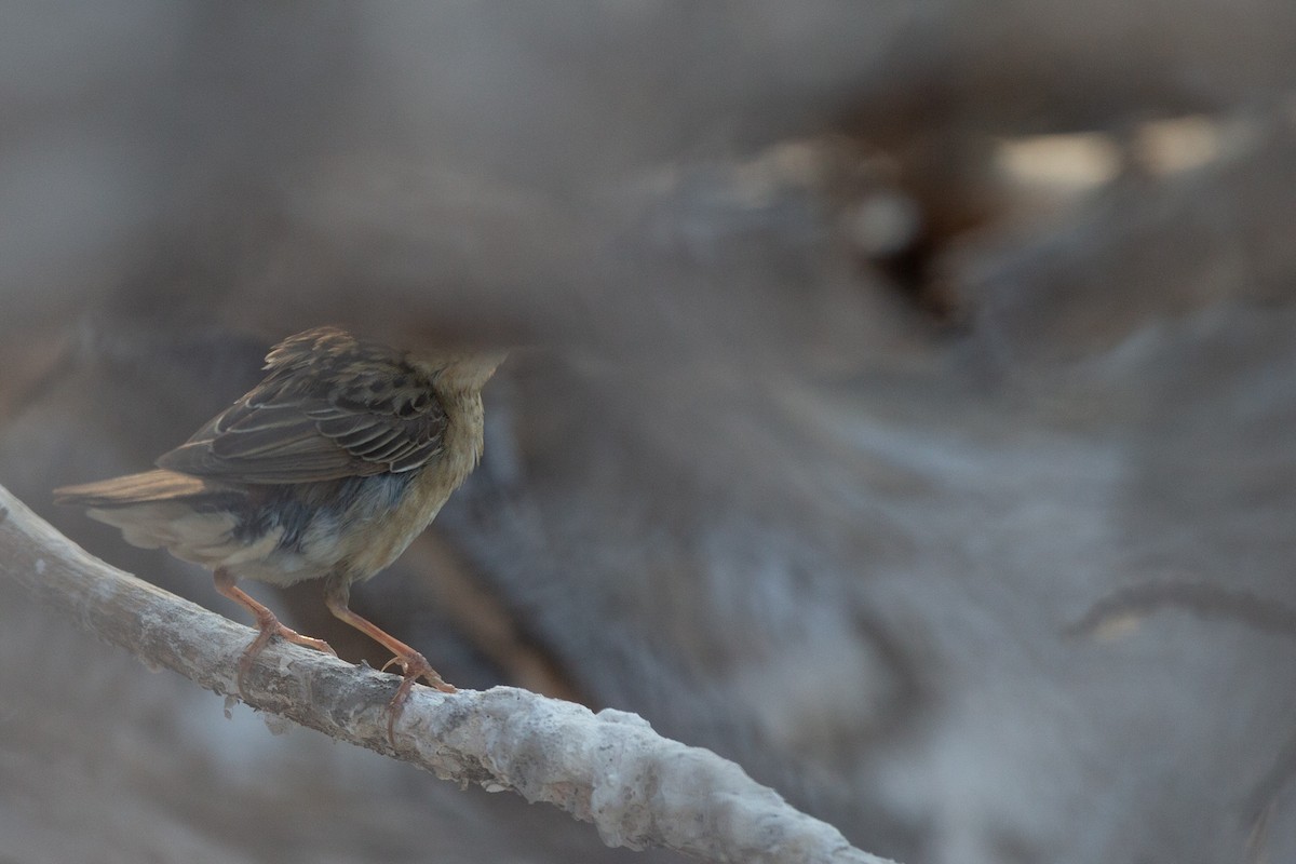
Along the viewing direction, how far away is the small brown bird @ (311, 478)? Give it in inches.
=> Its depth is about 14.8 inches.
